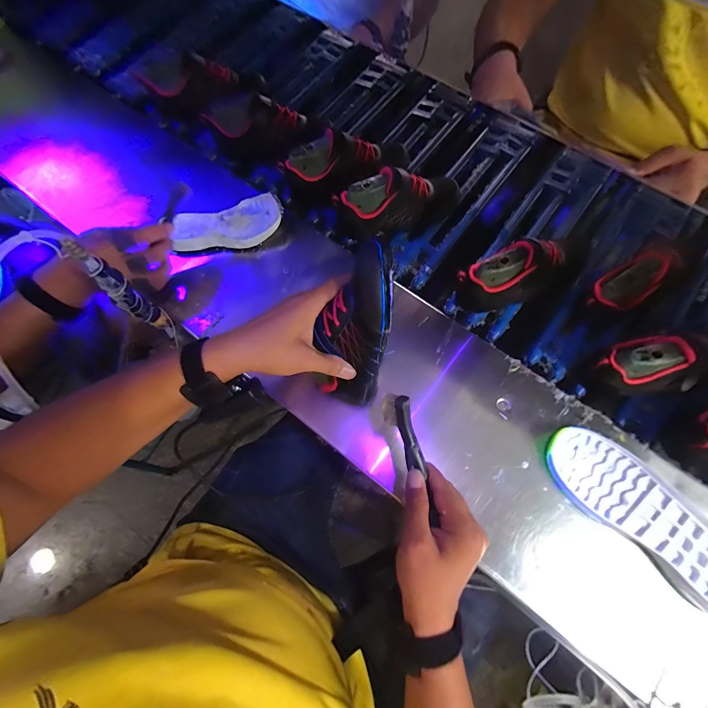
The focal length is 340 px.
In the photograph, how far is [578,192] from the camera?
57.6 cm

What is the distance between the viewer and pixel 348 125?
639 mm

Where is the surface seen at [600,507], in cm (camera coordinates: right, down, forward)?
(28.5, 17.8, 39.0)

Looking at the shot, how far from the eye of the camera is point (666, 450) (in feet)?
1.453

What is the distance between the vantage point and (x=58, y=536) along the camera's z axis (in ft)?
3.337

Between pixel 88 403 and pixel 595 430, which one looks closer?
pixel 88 403

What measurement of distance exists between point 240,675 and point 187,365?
0.845ft

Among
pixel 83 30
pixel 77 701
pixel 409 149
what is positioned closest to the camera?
pixel 77 701

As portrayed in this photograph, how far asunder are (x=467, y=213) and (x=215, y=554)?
629 millimetres

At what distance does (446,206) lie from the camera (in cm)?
55.8

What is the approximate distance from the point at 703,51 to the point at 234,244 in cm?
68.3

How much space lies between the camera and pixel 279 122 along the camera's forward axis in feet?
1.815

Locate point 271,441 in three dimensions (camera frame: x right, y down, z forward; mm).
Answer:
(-133, 141, 543)

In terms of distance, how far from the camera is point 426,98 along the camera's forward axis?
0.647m

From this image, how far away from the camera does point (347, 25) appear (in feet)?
2.411

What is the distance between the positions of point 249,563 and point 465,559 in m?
0.275

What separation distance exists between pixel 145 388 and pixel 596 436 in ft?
1.664

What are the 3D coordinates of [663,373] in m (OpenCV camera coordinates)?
(0.382, 0.024, 0.416)

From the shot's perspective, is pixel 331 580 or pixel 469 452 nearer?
pixel 469 452

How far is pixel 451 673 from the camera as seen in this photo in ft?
0.894

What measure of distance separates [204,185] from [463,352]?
1.710ft

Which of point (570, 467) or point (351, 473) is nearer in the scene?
point (570, 467)

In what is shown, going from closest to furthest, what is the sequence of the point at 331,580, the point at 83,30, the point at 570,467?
the point at 570,467 < the point at 331,580 < the point at 83,30
